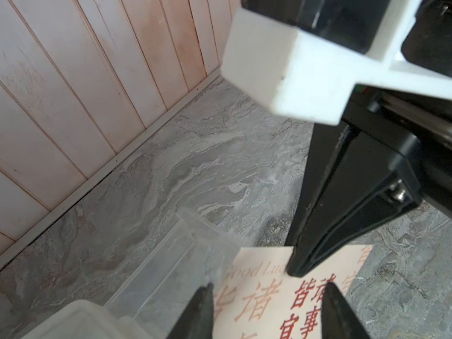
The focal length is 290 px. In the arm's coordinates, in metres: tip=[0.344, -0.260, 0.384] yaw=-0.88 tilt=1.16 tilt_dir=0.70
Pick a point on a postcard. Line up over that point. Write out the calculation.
Postcard: at (259, 318)
Spot straight below the gripper: (269, 321)
Gap right in the picture ≈ -0.006 m
Gap up in the picture ≈ 0.001 m
Picture right, in the arm's axes = (cos(yaw), sin(yaw)) = (cos(-0.88), sin(-0.88)) = (0.637, -0.771)
Picture up, in the arm's axes = (-sin(yaw), cos(yaw)) = (0.771, 0.637)
Move = gap right · picture right + gap up · picture up = -0.006 · (0.637, -0.771) + 0.001 · (0.771, 0.637) = (-0.003, 0.005) m
Goal = tip + move = (0.344, -0.260) + (-0.003, 0.005) = (0.341, -0.255) m
Length of the move = √((-0.003)² + 0.005²) = 0.006 m
Lined up already (within 0.02 m)? 0.006 < 0.02, so yes
